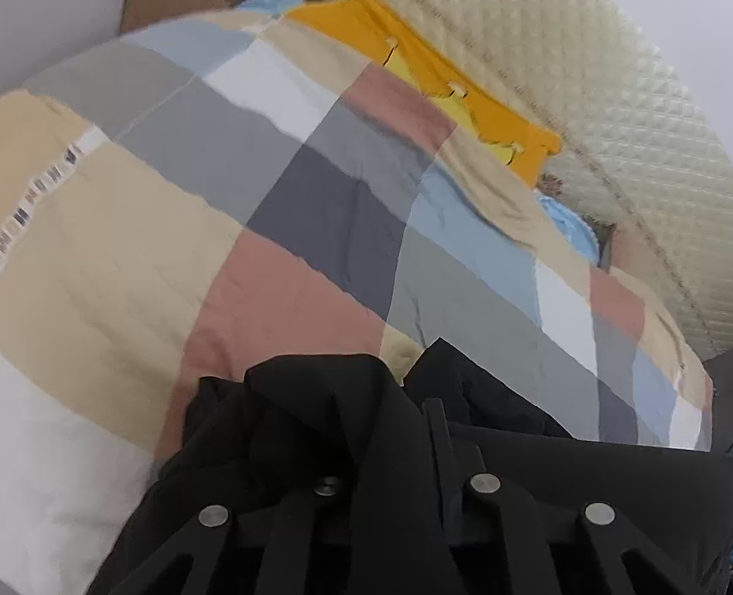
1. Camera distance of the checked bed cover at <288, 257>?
About 14.3 inches.
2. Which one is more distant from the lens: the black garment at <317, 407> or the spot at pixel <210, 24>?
The spot at pixel <210, 24>.
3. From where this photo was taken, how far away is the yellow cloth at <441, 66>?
About 26.3 inches.
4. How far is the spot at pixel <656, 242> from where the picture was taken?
About 32.5 inches.
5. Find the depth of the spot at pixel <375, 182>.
About 19.2 inches.
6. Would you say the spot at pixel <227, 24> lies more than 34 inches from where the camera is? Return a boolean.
False
